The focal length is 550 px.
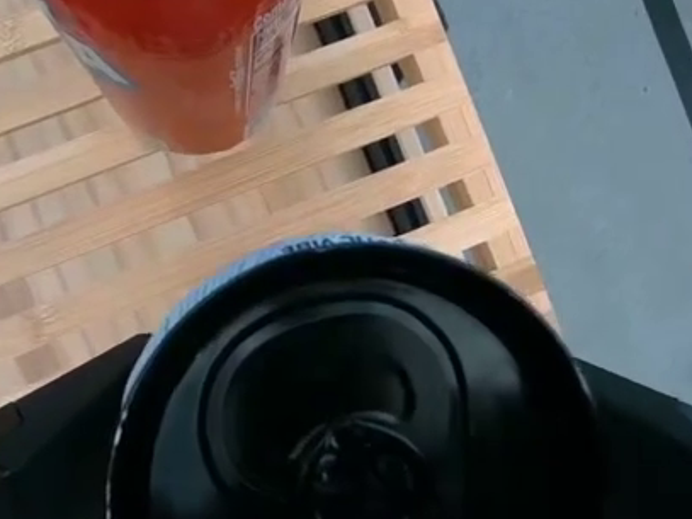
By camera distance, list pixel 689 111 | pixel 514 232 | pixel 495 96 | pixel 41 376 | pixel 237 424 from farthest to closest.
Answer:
pixel 689 111 → pixel 495 96 → pixel 514 232 → pixel 41 376 → pixel 237 424

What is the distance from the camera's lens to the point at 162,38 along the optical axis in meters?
0.105

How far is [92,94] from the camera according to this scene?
20.0 cm

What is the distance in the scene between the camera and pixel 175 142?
0.599 feet

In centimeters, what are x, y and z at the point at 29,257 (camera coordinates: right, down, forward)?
(-11.9, -0.1, 19.6)

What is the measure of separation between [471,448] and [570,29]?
1.458 meters

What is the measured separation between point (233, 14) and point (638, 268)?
1422mm

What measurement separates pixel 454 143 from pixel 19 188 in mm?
171

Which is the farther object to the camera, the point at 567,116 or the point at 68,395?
the point at 567,116

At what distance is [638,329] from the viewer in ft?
4.418

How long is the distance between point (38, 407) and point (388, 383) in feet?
0.153

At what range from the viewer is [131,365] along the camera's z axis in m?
0.087

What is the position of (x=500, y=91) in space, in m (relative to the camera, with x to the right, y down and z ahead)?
(0.342, -0.377, 1.290)

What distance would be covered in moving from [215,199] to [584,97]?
1.314m

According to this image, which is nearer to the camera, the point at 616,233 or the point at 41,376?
the point at 41,376

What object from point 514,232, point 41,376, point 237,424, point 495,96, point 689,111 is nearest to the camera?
point 237,424

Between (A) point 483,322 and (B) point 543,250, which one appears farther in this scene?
(B) point 543,250

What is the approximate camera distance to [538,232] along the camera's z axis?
51.09 inches

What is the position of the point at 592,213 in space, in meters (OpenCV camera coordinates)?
(0.553, -0.104, 1.329)

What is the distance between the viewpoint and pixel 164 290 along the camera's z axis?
0.205 metres

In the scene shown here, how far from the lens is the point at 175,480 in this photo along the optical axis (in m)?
0.069

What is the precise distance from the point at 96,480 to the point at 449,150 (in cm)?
19.0

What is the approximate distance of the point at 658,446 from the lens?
72 mm
